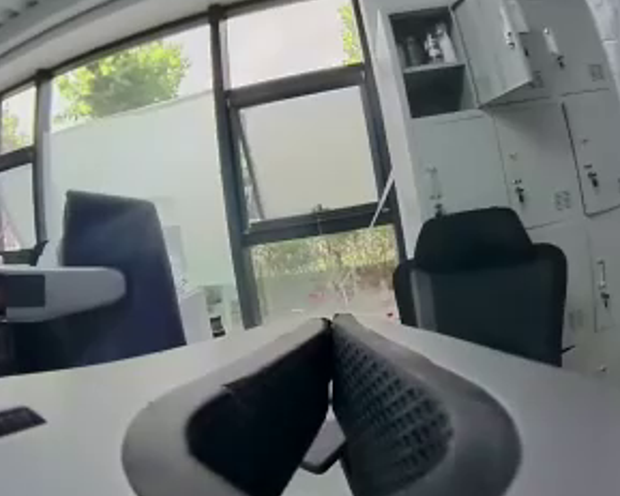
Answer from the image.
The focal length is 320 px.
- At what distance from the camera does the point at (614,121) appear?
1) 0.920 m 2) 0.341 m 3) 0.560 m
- 1
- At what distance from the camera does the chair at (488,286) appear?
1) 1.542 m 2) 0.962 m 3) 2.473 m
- 2
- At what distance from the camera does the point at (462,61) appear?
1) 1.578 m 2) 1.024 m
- 2
